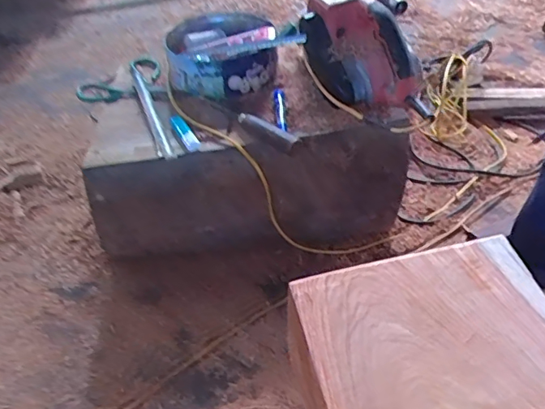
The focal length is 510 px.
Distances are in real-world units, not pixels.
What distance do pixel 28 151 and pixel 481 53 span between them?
4.289ft

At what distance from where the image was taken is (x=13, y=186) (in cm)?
112.1

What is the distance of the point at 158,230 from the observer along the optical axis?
0.909 meters

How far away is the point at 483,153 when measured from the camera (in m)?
1.238

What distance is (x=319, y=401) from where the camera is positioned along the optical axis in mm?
500

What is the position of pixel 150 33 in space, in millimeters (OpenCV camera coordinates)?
(-418, -584, 1742)

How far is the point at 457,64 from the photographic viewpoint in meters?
1.452

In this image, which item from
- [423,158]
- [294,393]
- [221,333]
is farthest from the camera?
[423,158]

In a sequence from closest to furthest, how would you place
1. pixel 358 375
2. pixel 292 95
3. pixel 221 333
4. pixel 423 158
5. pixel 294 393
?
pixel 358 375, pixel 294 393, pixel 221 333, pixel 292 95, pixel 423 158

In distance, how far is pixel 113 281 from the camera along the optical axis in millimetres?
964

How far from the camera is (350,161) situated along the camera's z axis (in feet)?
3.017

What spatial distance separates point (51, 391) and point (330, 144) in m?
0.615

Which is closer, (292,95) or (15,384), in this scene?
(15,384)

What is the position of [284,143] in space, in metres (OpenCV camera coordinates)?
(0.020, -0.103, 0.858)

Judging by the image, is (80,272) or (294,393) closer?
(294,393)

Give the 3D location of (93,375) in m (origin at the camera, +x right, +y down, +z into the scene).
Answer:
(-0.291, 0.278, 0.830)

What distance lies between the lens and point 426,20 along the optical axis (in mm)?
1890

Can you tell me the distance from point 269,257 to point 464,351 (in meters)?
0.536

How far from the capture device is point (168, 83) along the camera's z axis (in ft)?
3.333

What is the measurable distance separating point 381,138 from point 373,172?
0.208 feet

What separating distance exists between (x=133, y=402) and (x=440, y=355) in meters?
0.514

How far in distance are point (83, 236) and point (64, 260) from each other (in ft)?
0.204

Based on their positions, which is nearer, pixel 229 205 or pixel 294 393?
pixel 294 393
